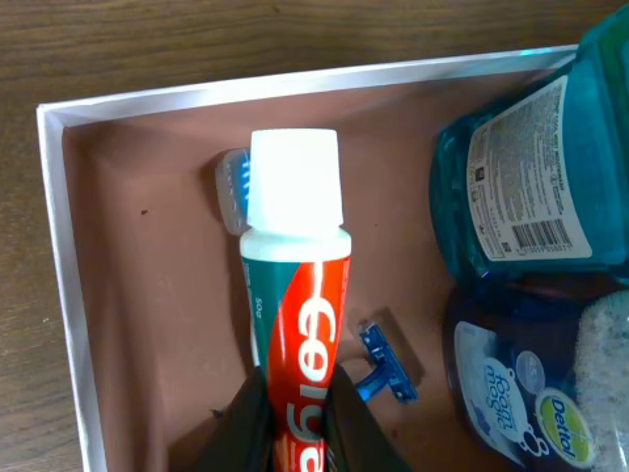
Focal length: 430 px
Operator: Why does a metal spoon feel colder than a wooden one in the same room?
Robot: Metal conducts heat away from your hand faster than wood does, so it feels colder even at the same temperature.
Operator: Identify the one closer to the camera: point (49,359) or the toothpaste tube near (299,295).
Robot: the toothpaste tube near (299,295)
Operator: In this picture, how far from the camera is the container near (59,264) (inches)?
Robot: about 4.4 inches
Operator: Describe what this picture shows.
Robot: A dark gripper holds a red, green and white tube with a white cap over a shallow white-edged box that holds a blue razor, a teal bottle, a dark blue Dettol bottle and a few other items, on a wooden surface.
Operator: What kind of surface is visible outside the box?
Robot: The surface outside the box is brown wood with a visible grain.
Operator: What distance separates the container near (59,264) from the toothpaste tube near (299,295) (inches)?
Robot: about 2.9 inches
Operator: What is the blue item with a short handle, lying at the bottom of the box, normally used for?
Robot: It is a razor, which is normally used for shaving hair.
